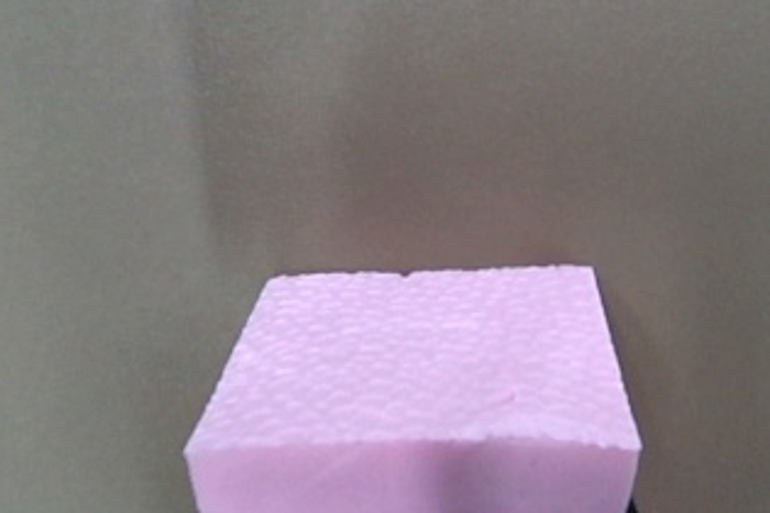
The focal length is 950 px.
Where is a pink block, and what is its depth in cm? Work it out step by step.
Position in the image: (414, 450)
Opposite edges: (198, 510), (628, 497)
Size in pixels = sqrt((628 - 198)^2 + (510 - 497)^2) = 430 px
True size ≈ 5.7 cm
Depth = focal length * true size / size in pixels = 950 * 5.7 / 430 = 12.6 cm
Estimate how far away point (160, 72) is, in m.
0.17
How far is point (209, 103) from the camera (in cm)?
17.2
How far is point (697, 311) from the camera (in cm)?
17.9
